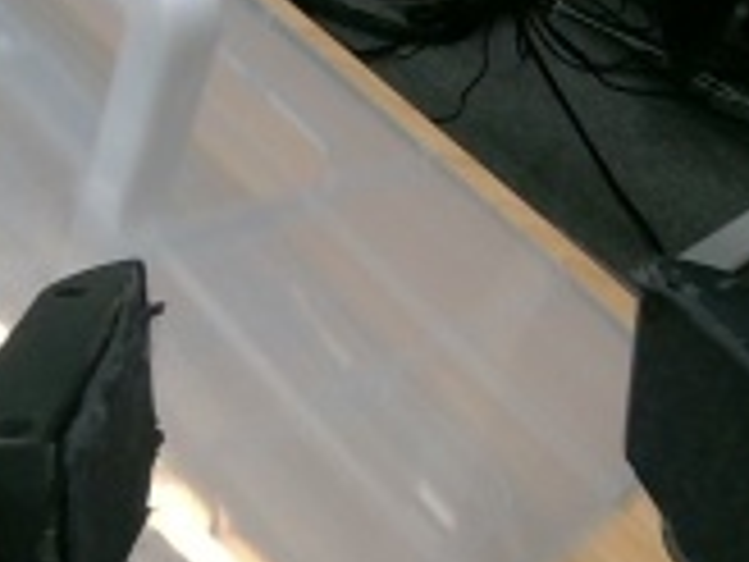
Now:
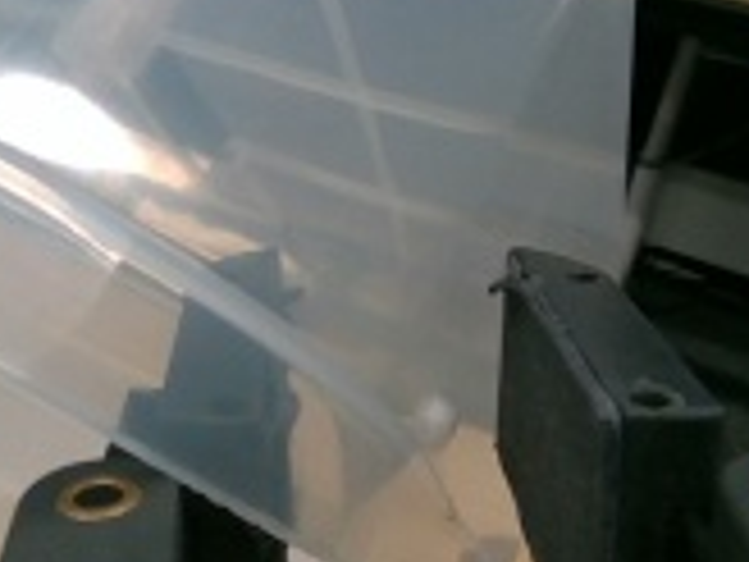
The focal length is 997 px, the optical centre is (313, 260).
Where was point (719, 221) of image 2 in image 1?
out of view
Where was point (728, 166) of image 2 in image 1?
out of view
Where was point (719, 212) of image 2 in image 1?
out of view
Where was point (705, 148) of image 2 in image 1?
out of view
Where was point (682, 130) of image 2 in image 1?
out of view
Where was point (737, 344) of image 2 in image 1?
out of view
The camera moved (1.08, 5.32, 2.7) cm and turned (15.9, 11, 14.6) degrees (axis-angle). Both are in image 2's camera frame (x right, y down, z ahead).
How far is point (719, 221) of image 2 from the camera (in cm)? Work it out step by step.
Match in image 1: out of view, so can't triangulate
Estimated depth ≈ 156.3 cm
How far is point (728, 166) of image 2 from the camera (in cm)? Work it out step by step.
Match in image 1: out of view, so can't triangulate
Estimated depth ≈ 169.2 cm
